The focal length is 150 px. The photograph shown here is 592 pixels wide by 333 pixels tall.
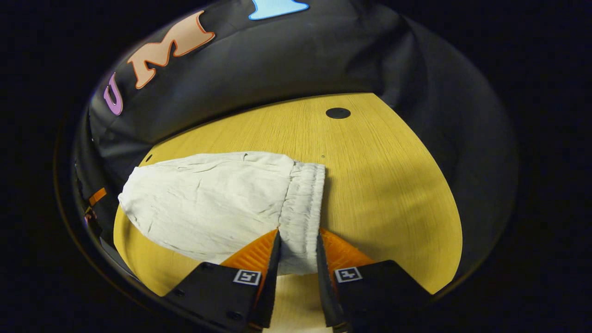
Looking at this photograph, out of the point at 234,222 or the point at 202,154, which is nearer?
the point at 234,222

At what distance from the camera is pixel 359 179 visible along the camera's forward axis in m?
0.18

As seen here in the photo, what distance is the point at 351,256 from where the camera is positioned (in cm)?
8.3

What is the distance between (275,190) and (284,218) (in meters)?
0.05

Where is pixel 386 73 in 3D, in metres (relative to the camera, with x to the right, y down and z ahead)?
(0.260, -0.319, 0.277)

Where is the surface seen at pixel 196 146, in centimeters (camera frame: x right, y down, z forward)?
(-28.8, -7.8, 35.2)

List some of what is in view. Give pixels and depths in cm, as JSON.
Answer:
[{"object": "tabletop", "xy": [384, 185], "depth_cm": 16.3}, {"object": "gathered waist", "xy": [303, 208], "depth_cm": 14.9}, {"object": "trousers", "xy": [208, 203], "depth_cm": 18.6}]

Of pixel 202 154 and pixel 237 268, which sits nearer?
pixel 237 268

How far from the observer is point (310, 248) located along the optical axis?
11.6cm

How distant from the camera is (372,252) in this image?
11.5cm

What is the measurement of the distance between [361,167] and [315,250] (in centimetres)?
13.6

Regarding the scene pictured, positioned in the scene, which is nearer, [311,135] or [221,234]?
[221,234]

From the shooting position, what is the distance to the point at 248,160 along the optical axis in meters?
0.23

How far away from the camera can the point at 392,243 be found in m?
0.11

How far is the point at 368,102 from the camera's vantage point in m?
0.31

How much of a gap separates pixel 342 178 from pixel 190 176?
0.28m

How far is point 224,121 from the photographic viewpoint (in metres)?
0.41

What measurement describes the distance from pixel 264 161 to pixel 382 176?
0.555 ft
